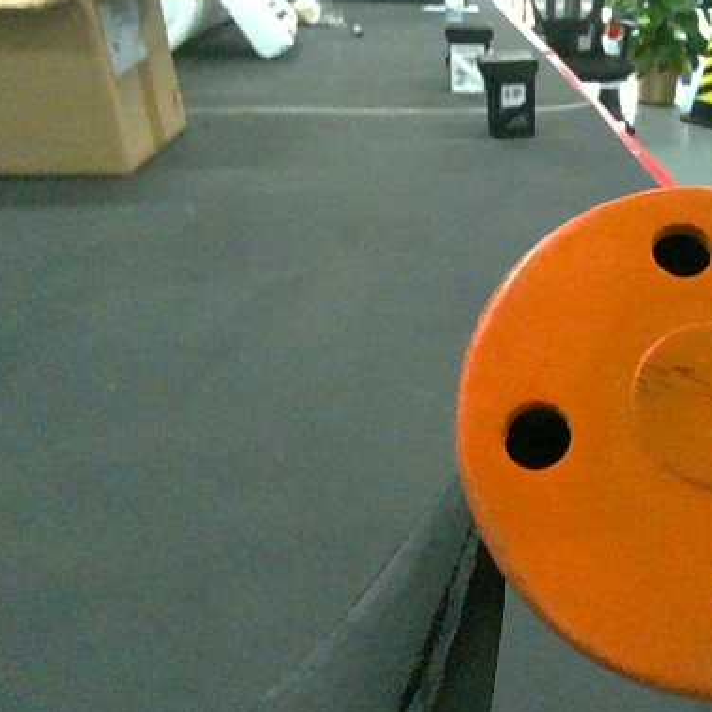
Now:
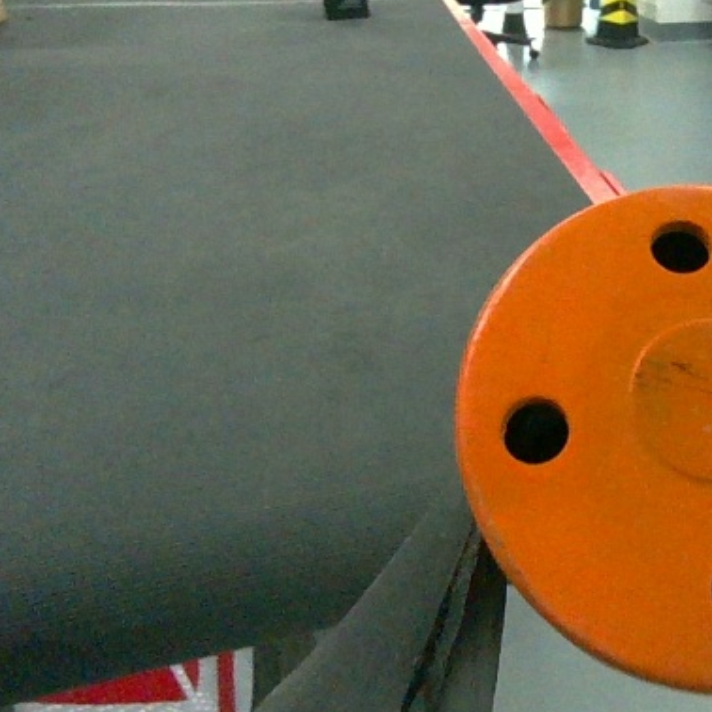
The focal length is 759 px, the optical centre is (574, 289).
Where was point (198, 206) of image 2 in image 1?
[442, 406]
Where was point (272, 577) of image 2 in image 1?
out of view
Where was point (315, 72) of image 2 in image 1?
[504, 211]
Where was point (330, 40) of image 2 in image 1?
[505, 167]
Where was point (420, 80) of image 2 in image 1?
hidden
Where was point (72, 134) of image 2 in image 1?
[283, 288]
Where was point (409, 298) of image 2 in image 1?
out of view
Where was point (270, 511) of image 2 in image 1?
out of view
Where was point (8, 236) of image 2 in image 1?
[256, 441]
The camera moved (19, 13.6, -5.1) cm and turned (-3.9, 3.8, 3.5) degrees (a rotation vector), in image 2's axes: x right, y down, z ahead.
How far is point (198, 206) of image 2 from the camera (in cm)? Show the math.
Same point in image 1: (442, 406)
Lens distortion: small
Without the rotation = (442, 406) rotated by (3.9, -3.8, -3.5) degrees = (397, 364)
Parallax in x = 397 - 198 = 199 px
Pixels from centre = 397 - 574 = -177 px
Depth = (focal length × move right - pixels from centre × move ahead) / parallax = (759 × 19 - (-177) × (-5.1)) / 199 = (14421 - 902.7) / 199 = 13518.3 / 199 = 67.9 cm
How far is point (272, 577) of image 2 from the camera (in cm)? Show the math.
Same point in image 1: out of view, so can't triangulate
Depth ≈ 36.8 cm
